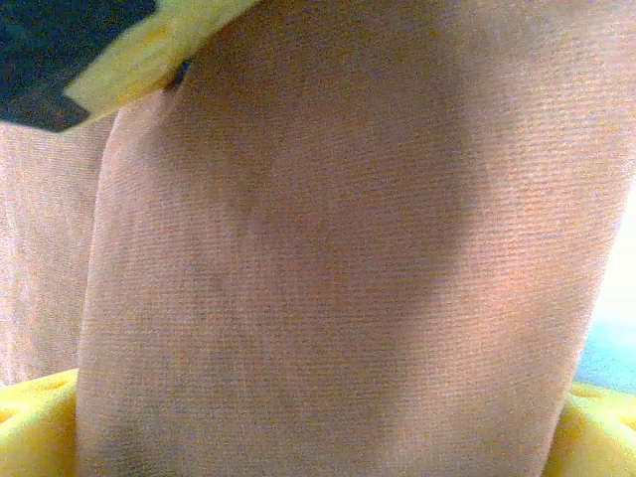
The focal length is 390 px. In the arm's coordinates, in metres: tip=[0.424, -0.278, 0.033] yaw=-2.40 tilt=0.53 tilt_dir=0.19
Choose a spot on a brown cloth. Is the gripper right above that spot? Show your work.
Brown cloth: pixel (354, 231)
Where the gripper would land: (314, 384)
Error right in the image ≈ 0.016 m
Error up in the image ≈ 0.041 m
Image right, in the arm's axes = (cos(yaw), sin(yaw)) = (cos(-2.40), sin(-2.40)) = (-0.737, -0.675)
Image up, in the arm's axes = (-sin(yaw), cos(yaw)) = (0.675, -0.737)
Move = error right × image right + error up × image up = 0.016 × (-0.737, -0.675) + 0.041 × (0.675, -0.737) = (0.016, -0.041) m
Goal = tip + move = (0.424, -0.278) + (0.016, -0.041) = (0.440, -0.319) m
Length of the move = √(0.016² + (-0.041)²) = 0.044 m
Lined up (within 0.02 m)? 0.044 ≥ 0.02, so no
